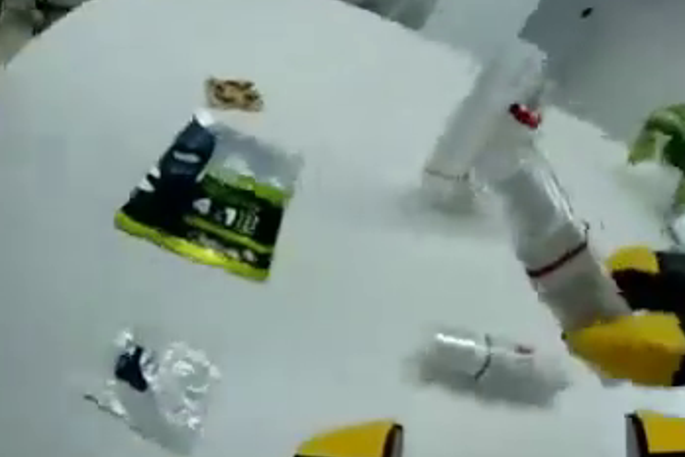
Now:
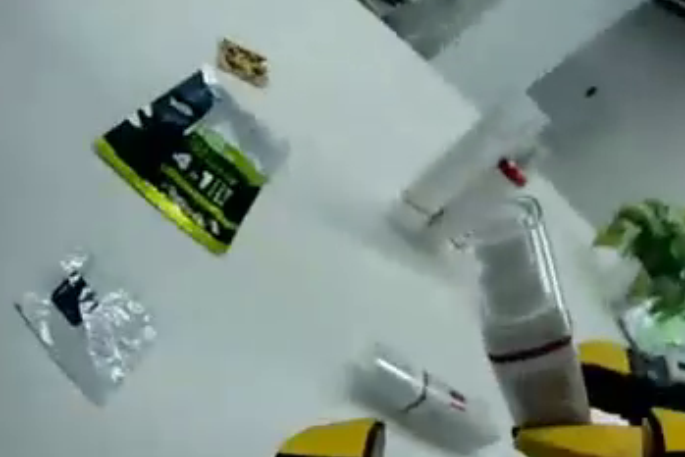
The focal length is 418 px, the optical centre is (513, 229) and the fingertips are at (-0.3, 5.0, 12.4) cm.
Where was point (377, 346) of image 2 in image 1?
[435, 325]
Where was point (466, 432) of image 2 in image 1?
[537, 383]
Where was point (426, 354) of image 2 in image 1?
[484, 317]
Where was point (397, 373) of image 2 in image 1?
[460, 344]
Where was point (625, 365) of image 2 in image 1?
[654, 265]
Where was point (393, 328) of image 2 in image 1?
[447, 302]
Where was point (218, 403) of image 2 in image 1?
[295, 419]
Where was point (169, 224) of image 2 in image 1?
[206, 268]
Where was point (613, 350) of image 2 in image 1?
[645, 254]
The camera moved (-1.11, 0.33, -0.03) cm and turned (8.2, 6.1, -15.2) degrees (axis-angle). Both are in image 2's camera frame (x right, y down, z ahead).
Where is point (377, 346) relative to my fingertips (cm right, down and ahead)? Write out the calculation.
In image 1: (435, 325)
Lens distortion: too large to triangulate
Estimated depth ≈ 25.5 cm
Right of the camera ≈ -8.9 cm
Down from the camera ≈ 7.6 cm
From the fingertips = (right, down, depth) - fingertips = (-8.9, 7.6, 25.5) - (-0.3, 5.0, 12.4) = (-8.6, 2.6, 13.1) cm
Would closing now pinch that exact spot? no
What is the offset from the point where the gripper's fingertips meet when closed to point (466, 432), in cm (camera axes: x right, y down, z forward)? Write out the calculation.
In image 1: (537, 383)
Lens distortion: too large to triangulate
Estimated depth ≈ 28.1 cm
Right of the camera ≈ -3.5 cm
Down from the camera ≈ 14.9 cm
From the fingertips = (right, down, depth) - fingertips = (-3.5, 14.9, 28.1) - (-0.3, 5.0, 12.4) = (-3.2, 9.9, 15.7) cm
Would closing now pinch that exact spot? no
